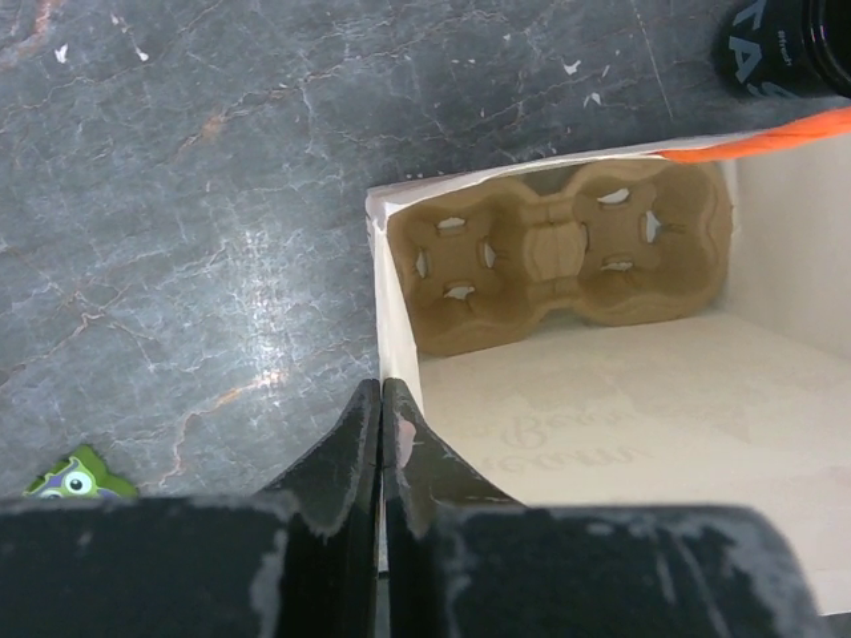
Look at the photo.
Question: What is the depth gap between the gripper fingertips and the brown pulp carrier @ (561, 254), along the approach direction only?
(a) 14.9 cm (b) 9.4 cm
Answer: (a) 14.9 cm

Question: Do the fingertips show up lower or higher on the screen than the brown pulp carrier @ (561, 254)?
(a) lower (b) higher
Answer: (a) lower

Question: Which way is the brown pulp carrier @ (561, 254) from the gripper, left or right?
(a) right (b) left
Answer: (a) right

